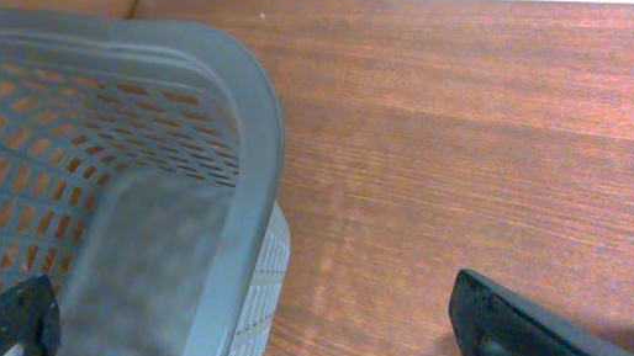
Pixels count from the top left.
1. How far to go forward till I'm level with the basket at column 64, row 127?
Approximately 275mm
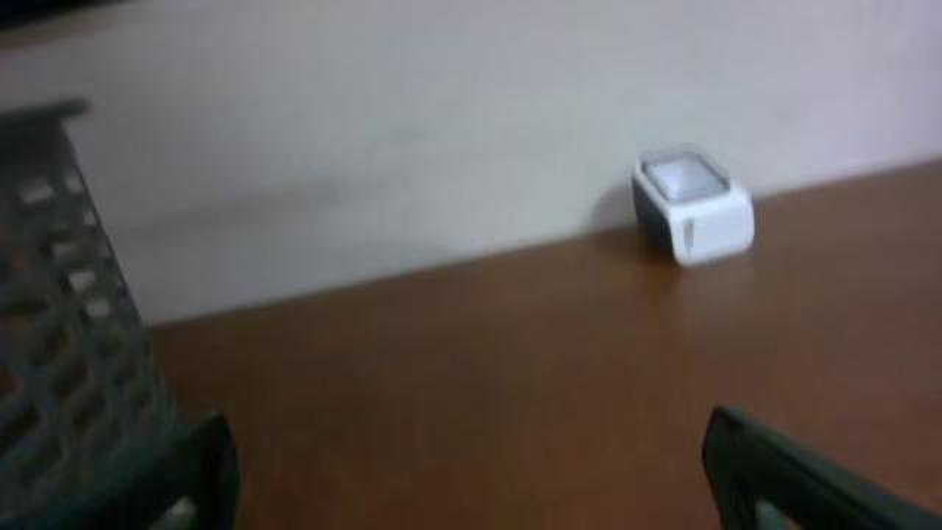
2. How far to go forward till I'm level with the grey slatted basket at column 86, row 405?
Approximately 138mm
